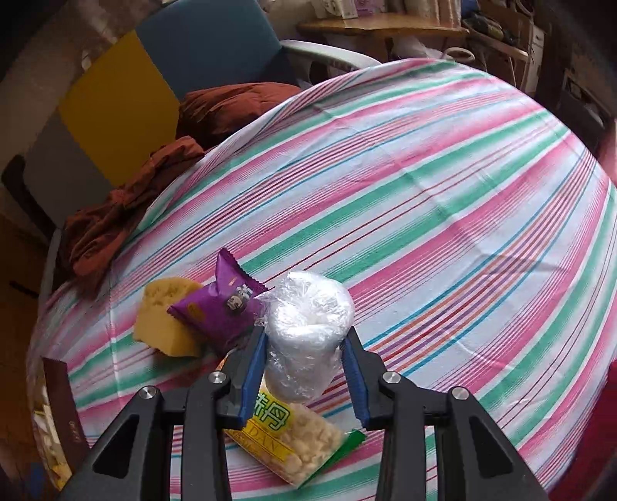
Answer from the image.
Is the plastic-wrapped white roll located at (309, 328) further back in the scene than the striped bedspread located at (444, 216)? Nope.
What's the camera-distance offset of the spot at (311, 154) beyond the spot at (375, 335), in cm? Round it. 8 cm.
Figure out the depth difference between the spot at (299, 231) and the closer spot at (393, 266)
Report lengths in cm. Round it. 3 cm.
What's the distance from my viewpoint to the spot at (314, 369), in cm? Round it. 10 cm.
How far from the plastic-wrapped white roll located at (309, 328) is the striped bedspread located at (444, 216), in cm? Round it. 14 cm.
